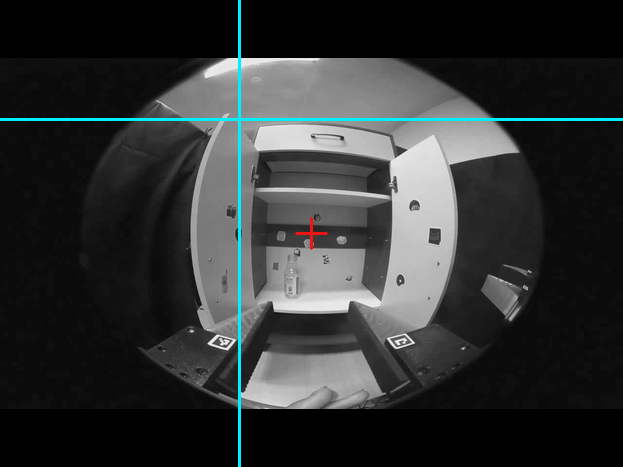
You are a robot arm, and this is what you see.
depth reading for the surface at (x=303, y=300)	558 millimetres
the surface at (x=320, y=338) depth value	513 millimetres
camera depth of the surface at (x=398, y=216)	422 millimetres
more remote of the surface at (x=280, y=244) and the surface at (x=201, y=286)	the surface at (x=280, y=244)
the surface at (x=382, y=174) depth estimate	516 millimetres
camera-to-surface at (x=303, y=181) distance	707 millimetres
